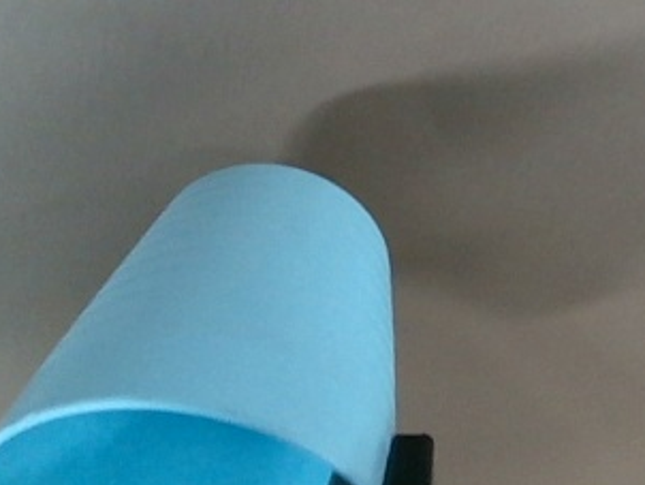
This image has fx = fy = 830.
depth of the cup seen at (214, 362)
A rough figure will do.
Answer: About 0.14 m.
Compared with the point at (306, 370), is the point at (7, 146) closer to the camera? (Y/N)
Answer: N
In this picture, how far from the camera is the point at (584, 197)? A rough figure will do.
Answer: Somewhere near 0.22 m.
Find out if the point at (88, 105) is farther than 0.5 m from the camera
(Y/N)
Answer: N
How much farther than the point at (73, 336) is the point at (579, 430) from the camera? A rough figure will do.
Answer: Around 0.12 m, I think.
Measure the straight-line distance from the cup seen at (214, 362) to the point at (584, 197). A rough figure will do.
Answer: 0.13 m or so.
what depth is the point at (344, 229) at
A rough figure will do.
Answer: About 0.19 m.
